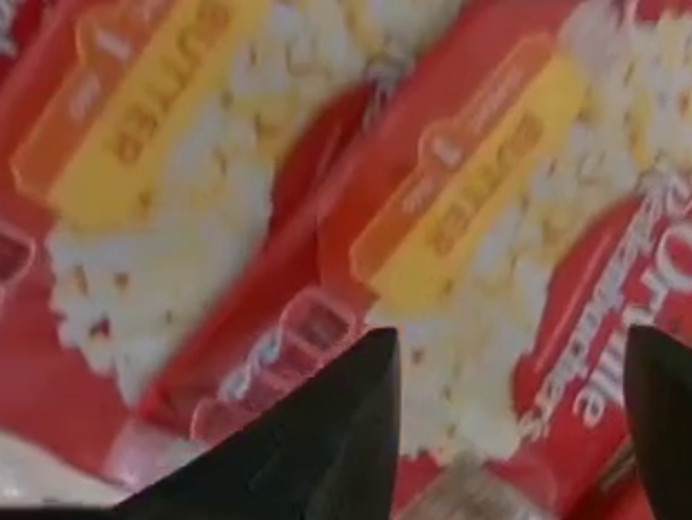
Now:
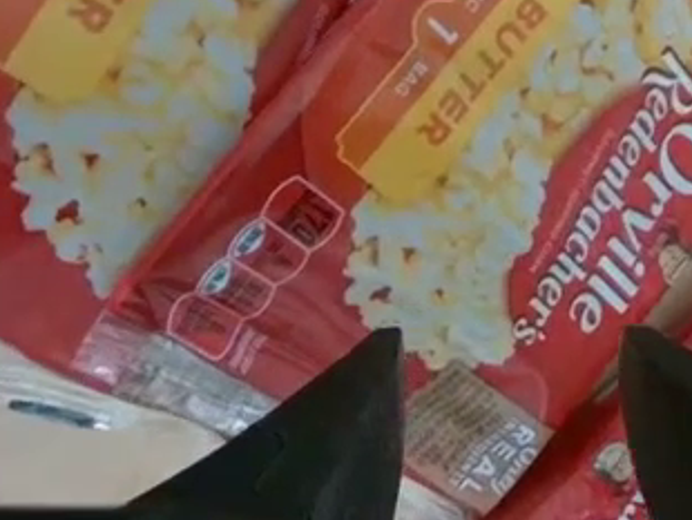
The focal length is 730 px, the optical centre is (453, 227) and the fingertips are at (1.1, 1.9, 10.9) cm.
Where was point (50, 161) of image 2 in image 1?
[84, 282]
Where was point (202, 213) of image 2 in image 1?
[224, 323]
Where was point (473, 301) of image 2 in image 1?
[479, 399]
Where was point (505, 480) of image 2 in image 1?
out of view
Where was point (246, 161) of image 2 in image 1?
[265, 275]
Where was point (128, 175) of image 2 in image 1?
[156, 292]
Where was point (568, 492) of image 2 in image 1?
out of view
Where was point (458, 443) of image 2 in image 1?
out of view
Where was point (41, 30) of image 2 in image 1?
[79, 164]
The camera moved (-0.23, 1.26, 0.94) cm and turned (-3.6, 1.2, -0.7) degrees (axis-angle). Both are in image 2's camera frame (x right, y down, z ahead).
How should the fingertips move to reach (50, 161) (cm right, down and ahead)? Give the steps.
Same point in image 1: (84, 282)
Lens distortion: small
Without the rotation = (84, 282) rotated by (3.6, -1.2, 0.7) degrees = (65, 232)
Shift in y = 232 - 161 = 71 px
Pixels from centre = 232 - 227 = 5 px
Depth = (focal length * move down - pixels from centre * move ahead) / shift = (730 * 1.26 - 5 * 0.94) / 71 = (919.8 - 4.7) / 71 = 915.1 / 71 = 12.9 cm
Right of the camera = (x - centre x) * depth / focal length = (50 - 453) * 12.9 / 730 = -7.1 cm
Down from the camera = (y - centre y) * depth / focal length = (161 - 227) * 12.9 / 730 = -1.2 cm
From the fingertips = (right, down, depth) - fingertips = (-7.1, -1.2, 12.9) - (1.1, 1.9, 10.9) = (-8.2, -3.1, 2.0) cm
Between the fingers? no
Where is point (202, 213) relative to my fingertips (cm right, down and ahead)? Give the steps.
Same point in image 1: (224, 323)
Lens distortion: small
Without the rotation = (224, 323) rotated by (3.6, -1.2, 0.7) degrees = (208, 274)
Shift in y = 274 - 213 = 61 px
Pixels from centre = 274 - 227 = 47 px
Depth = (focal length * move down - pixels from centre * move ahead) / shift = (730 * 1.26 - 47 * 0.94) / 61 = (919.8 - 44.18) / 61 = 875.62 / 61 = 14.4 cm
Right of the camera = (x - centre x) * depth / focal length = (202 - 453) * 14.4 / 730 = -5.0 cm
Down from the camera = (y - centre y) * depth / focal length = (213 - 227) * 14.4 / 730 = -0.3 cm
From the fingertips = (right, down, depth) - fingertips = (-5.0, -0.3, 14.4) - (1.1, 1.9, 10.9) = (-6.1, -2.2, 3.5) cm
Between the fingers? no
